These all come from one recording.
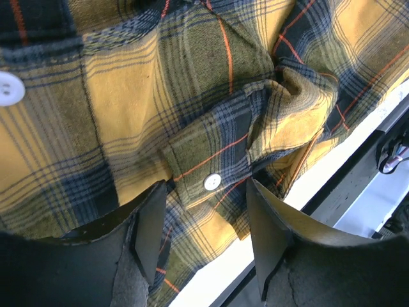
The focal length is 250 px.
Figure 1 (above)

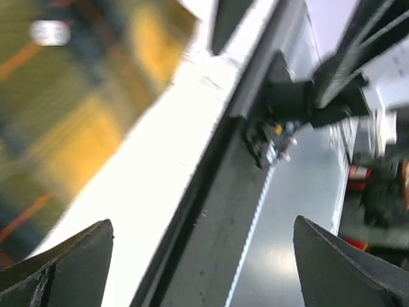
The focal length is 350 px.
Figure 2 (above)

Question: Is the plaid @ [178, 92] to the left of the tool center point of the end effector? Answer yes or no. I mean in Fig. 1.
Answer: yes

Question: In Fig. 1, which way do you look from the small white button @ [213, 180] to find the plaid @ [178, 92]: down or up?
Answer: up

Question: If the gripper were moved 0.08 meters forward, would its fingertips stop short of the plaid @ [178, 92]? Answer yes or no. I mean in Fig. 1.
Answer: no

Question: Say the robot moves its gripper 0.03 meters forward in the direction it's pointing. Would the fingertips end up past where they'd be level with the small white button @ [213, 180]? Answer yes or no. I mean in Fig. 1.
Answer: yes

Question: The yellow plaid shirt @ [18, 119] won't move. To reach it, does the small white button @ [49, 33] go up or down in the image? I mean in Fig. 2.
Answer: down

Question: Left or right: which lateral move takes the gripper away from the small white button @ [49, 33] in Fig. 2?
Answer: right

